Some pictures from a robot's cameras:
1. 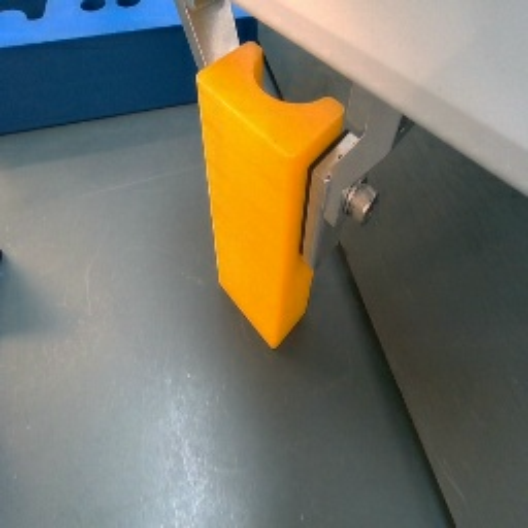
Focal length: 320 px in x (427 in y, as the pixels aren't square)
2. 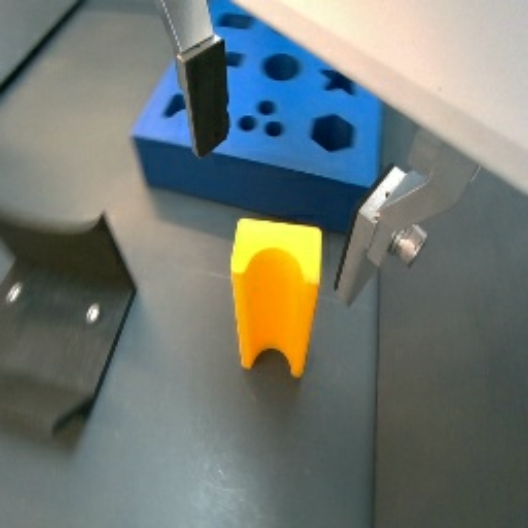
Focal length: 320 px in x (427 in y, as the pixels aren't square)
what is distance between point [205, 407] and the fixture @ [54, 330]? About 13.6cm
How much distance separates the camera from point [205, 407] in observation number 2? About 23.9cm
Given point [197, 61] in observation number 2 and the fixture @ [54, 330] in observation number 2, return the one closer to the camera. Point [197, 61] in observation number 2
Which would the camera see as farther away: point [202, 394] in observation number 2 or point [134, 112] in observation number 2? Point [134, 112] in observation number 2
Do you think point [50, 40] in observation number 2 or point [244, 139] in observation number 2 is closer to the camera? Point [244, 139] in observation number 2
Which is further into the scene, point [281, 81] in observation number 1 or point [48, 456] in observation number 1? Point [281, 81] in observation number 1
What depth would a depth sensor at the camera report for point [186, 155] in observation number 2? About 30.3cm
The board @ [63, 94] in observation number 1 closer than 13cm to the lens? Nope
